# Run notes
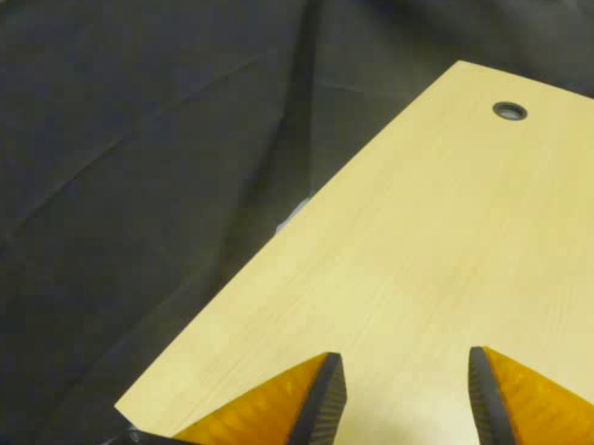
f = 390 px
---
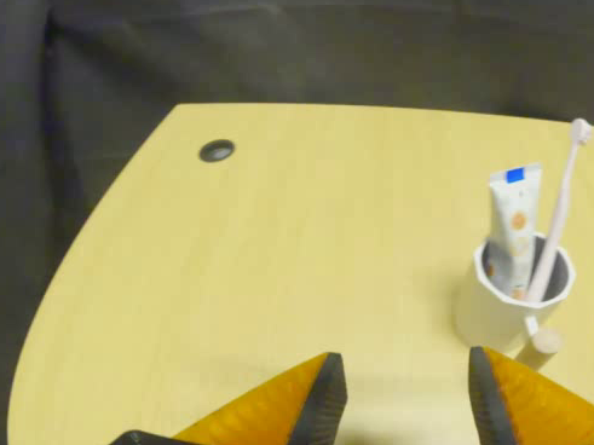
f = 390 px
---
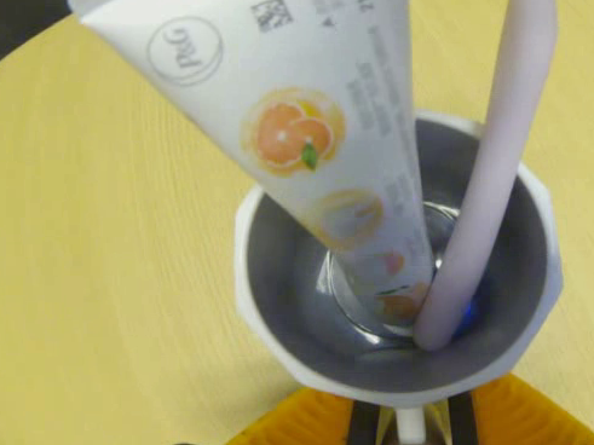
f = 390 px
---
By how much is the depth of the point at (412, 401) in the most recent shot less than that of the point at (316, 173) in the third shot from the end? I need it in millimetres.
1156
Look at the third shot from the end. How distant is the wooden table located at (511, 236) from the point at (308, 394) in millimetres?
336
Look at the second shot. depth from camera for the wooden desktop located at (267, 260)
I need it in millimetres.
413
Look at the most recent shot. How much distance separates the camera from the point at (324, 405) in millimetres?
102
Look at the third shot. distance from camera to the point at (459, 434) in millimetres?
78
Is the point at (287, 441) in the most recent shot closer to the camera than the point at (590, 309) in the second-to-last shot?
yep
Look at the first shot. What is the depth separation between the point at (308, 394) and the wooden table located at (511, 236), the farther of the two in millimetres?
244
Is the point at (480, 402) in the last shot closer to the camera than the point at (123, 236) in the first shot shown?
yep
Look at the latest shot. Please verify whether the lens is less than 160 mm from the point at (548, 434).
yep
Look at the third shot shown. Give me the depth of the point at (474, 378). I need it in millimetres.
80
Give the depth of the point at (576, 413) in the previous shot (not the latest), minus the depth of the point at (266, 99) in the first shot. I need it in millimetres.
-814
